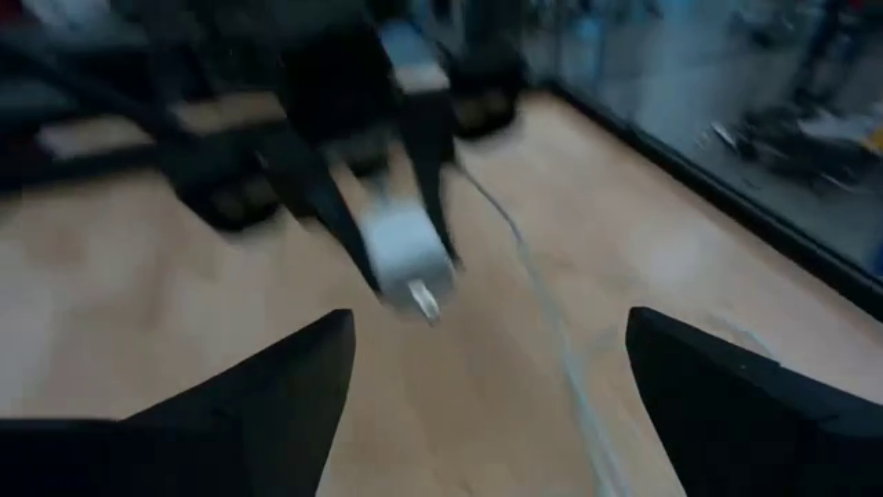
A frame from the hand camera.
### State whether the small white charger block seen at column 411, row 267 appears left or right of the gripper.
Measured against the claw, the small white charger block seen at column 411, row 267 lies left.

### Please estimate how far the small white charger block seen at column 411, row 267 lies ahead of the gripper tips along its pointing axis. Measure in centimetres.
In the gripper's forward direction, the gap from the tips to the small white charger block seen at column 411, row 267 measures 8.1 centimetres.

